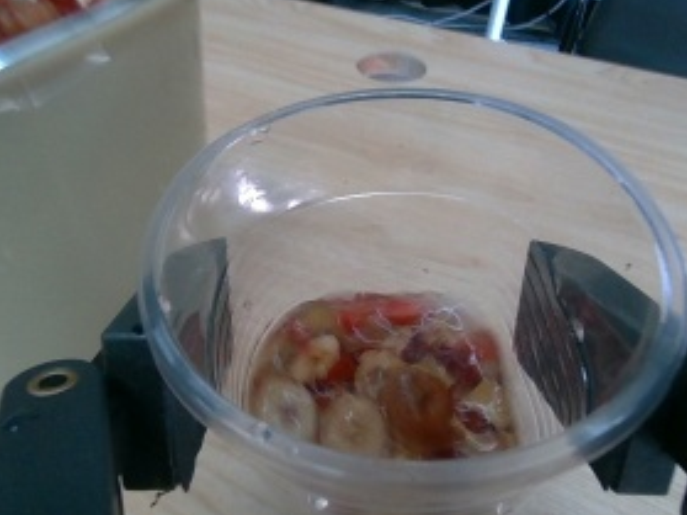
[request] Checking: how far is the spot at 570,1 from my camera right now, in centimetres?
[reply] The depth is 178.4 centimetres.
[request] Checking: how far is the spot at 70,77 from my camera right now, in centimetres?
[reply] The depth is 9.5 centimetres.
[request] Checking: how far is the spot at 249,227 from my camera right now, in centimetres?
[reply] The depth is 11.9 centimetres.
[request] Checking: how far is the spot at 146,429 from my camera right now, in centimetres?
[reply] The depth is 7.5 centimetres.
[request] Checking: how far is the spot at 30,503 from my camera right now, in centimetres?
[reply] The depth is 4.8 centimetres.
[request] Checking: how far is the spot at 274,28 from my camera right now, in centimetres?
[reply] The depth is 42.2 centimetres.
